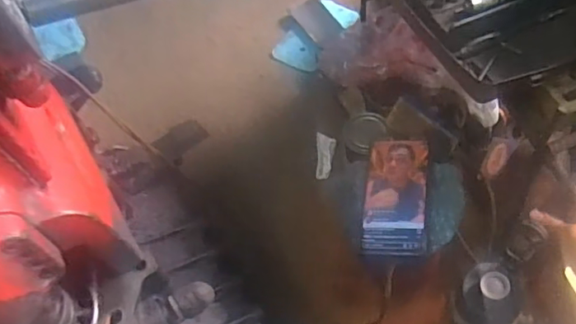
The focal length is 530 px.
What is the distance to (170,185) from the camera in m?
0.781

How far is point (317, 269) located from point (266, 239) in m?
0.089

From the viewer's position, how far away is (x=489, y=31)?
51.8cm

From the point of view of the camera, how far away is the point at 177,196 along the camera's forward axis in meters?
0.783

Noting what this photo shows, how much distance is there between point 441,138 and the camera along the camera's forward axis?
68.4 centimetres

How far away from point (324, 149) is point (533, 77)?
463mm

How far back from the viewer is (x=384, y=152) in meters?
0.644

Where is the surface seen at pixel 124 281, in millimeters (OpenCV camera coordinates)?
(-133, 103, 471)

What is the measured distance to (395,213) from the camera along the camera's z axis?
0.595 m

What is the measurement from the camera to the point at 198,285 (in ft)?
1.642

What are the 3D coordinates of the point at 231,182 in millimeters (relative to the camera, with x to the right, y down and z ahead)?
(-76, 35, 824)

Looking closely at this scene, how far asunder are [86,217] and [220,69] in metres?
0.693

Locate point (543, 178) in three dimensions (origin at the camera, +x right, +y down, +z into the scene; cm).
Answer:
(25.8, 1.6, 50.3)

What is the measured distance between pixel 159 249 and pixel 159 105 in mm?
396

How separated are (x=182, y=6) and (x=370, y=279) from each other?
701 millimetres

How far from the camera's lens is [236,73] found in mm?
1063

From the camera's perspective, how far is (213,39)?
3.698ft
